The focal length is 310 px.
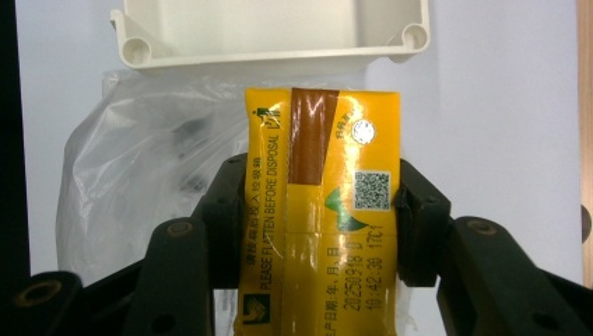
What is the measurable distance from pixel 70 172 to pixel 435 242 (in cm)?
20.6

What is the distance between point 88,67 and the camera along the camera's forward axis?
0.251 m

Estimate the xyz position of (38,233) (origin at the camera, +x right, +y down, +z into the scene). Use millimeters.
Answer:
(-210, 53, 246)

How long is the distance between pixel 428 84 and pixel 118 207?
271mm

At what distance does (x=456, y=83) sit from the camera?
277 millimetres

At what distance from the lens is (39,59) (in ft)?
0.814

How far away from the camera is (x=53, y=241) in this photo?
24.7cm

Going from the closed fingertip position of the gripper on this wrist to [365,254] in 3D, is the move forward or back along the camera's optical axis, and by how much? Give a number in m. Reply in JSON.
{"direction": "back", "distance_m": 0.034}

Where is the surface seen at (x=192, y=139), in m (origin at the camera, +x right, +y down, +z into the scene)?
(-0.079, -0.022, 0.230)

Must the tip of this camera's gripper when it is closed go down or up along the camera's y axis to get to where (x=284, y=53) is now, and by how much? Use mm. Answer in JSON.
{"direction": "up", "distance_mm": 75}

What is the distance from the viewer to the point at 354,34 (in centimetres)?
26.7

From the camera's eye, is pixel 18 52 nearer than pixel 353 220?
No

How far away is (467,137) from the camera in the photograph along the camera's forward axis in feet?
0.914

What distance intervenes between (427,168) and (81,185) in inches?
10.50

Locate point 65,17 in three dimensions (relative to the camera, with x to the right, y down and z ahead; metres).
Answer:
(-0.191, -0.124, 0.250)

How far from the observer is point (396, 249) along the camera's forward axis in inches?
3.10

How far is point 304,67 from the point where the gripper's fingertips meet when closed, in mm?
121

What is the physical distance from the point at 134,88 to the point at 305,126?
15.9 cm

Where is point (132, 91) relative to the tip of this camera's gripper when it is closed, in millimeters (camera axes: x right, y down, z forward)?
(-111, -54, 76)

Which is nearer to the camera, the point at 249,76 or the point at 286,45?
the point at 249,76

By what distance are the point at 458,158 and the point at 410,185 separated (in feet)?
0.762

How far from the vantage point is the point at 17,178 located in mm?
246

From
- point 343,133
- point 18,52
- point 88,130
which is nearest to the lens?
point 343,133

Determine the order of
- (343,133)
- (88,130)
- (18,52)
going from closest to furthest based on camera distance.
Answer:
1. (343,133)
2. (88,130)
3. (18,52)

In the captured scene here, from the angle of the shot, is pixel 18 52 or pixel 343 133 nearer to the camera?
pixel 343 133

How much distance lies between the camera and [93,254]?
213 millimetres

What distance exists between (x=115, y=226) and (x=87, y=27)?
16.8cm
